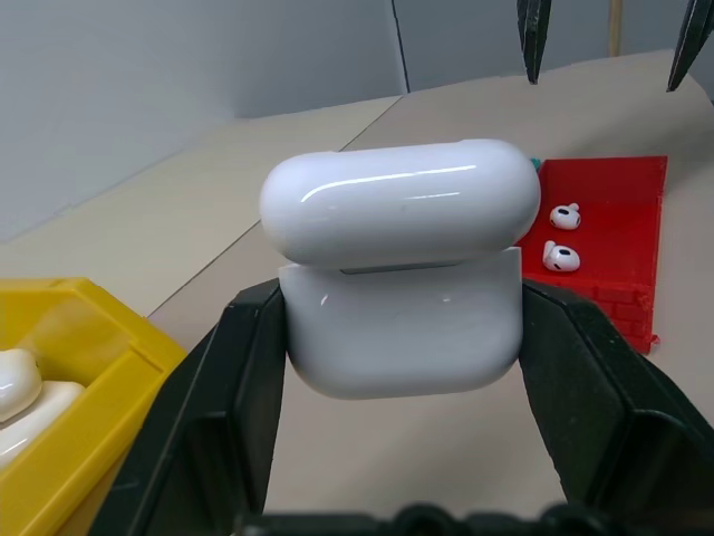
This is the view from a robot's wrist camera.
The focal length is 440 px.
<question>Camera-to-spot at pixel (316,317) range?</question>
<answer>The spot at pixel (316,317) has a depth from the camera of 8.6 cm.</answer>
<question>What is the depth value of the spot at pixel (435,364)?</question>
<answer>The spot at pixel (435,364) lies at roughly 8.6 cm from the camera.</answer>
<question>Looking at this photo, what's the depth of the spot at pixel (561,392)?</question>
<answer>Looking through the camera, the spot at pixel (561,392) is about 7.4 cm away.</answer>
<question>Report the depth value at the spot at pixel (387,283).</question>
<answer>The camera's distance to the spot at pixel (387,283) comes out to 8.5 cm.</answer>
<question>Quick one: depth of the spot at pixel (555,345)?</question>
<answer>The spot at pixel (555,345) appears at a camera distance of 7.8 cm.</answer>
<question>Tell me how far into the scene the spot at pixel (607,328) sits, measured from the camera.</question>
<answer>Along the camera's viewing axis, the spot at pixel (607,328) is 7.1 cm out.</answer>
